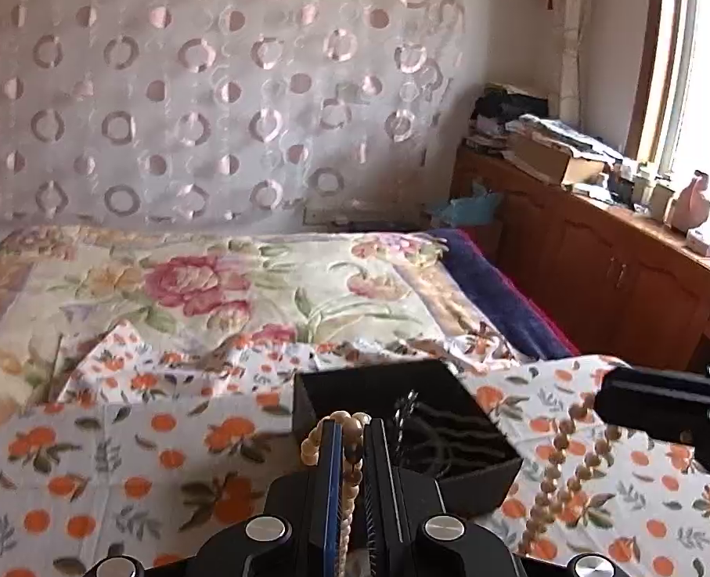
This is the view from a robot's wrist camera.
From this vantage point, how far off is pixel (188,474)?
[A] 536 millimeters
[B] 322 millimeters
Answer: [B]
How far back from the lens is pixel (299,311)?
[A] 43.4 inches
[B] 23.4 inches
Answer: [A]
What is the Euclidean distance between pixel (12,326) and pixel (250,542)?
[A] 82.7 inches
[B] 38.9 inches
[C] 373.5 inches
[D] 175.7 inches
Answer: [B]
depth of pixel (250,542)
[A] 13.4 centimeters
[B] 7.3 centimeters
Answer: [B]
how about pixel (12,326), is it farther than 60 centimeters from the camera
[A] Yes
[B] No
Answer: [A]
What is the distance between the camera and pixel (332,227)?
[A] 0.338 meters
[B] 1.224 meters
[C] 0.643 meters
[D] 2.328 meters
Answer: [D]
